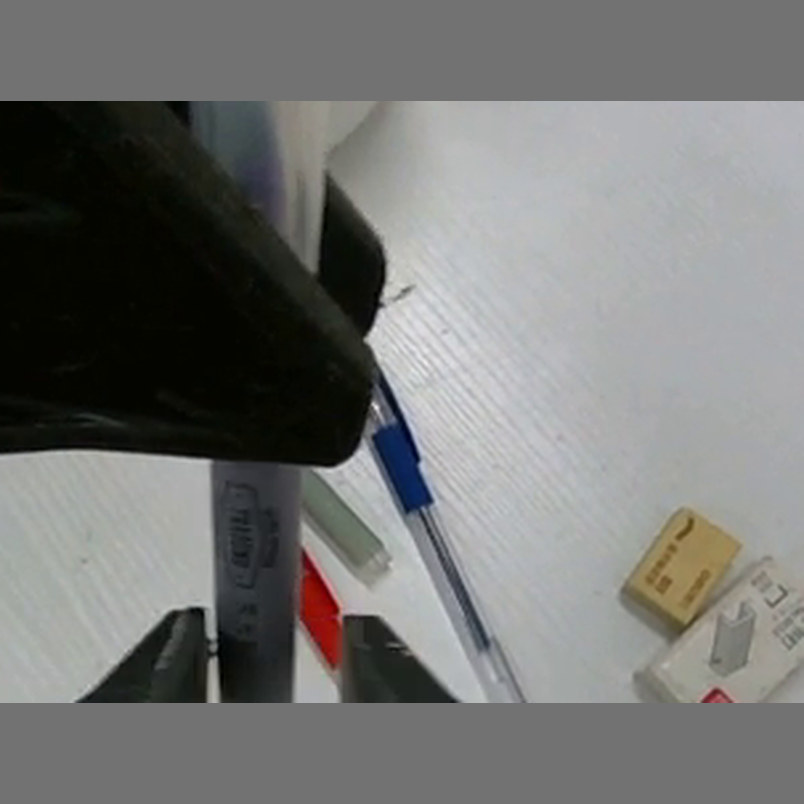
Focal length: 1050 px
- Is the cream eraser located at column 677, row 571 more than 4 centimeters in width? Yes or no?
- no
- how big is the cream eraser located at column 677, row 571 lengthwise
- roughly 3.6 centimeters
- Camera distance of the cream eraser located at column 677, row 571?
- roughly 32.3 centimeters
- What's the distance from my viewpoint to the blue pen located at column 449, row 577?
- roughly 33.3 centimeters
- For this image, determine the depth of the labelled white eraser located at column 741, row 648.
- roughly 31.3 centimeters
